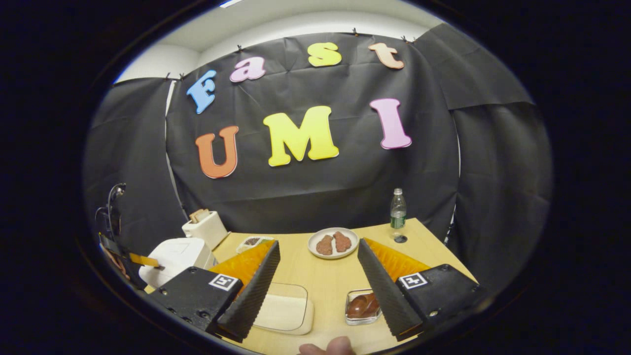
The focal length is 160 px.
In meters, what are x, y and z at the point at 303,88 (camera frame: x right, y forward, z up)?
(-0.071, 0.724, 0.573)

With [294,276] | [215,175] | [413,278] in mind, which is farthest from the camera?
[215,175]

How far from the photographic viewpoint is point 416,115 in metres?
0.689

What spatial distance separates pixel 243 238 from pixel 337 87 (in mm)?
1032

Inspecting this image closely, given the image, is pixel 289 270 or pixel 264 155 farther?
pixel 264 155

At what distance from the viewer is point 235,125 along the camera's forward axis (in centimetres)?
75.2

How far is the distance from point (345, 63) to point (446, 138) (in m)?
0.788

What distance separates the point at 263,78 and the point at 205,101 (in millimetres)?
418

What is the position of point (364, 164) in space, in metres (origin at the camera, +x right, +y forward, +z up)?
(0.234, 0.750, 0.093)

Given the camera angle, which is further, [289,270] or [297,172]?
[297,172]

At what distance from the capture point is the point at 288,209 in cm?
80.0

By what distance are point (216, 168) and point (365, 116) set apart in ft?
2.895

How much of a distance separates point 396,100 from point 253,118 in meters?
0.793

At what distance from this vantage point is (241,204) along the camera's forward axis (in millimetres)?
809

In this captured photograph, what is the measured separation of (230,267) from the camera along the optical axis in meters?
0.085

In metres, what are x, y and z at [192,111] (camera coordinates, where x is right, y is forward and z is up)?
(-0.807, 0.681, 0.515)

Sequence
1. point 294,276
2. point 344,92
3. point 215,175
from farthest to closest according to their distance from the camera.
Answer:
point 215,175 > point 344,92 > point 294,276

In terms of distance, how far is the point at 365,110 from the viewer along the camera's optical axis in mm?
723

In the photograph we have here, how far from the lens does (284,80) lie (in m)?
0.711

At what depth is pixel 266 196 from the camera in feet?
2.612

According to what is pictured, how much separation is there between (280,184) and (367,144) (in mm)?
494

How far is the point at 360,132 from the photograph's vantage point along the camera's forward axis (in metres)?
0.737
